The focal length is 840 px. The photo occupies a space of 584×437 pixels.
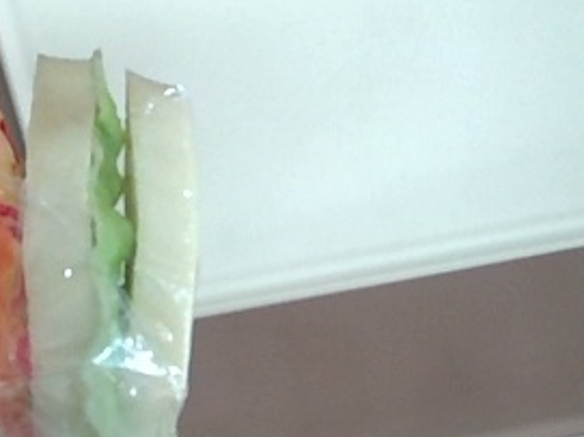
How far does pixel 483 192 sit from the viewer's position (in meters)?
0.504

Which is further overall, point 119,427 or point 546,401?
point 546,401

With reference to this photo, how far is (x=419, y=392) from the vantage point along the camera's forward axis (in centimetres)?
55.8

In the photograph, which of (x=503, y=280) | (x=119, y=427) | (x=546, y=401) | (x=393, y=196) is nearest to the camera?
(x=119, y=427)

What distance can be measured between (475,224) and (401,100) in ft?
0.298

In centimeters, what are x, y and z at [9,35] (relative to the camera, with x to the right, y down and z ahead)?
(-14.7, -9.6, 42.1)

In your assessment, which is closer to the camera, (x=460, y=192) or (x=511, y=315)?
(x=460, y=192)

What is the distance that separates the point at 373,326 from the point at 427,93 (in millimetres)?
148

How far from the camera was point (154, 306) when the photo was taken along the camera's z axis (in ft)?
0.444

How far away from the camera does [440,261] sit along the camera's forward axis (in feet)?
1.701

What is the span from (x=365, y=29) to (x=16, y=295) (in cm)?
35.4

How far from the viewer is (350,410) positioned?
557 mm

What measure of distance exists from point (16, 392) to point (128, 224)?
0.037m

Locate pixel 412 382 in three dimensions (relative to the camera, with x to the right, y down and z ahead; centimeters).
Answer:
(7.4, 10.5, 55.3)

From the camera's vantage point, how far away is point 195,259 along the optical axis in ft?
0.481

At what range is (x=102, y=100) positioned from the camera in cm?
16.0

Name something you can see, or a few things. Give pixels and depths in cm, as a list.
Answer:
- sandwich (46, 328): 12.5 cm

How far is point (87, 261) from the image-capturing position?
0.433 feet
